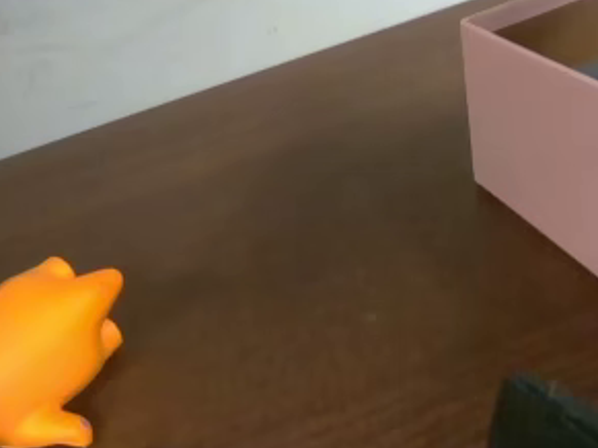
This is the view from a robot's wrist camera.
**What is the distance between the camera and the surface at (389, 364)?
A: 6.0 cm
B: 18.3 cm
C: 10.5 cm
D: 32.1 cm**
D: 32.1 cm

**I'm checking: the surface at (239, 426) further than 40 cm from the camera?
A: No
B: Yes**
A: No

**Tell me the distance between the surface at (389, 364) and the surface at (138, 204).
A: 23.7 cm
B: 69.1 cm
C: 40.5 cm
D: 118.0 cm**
A: 23.7 cm

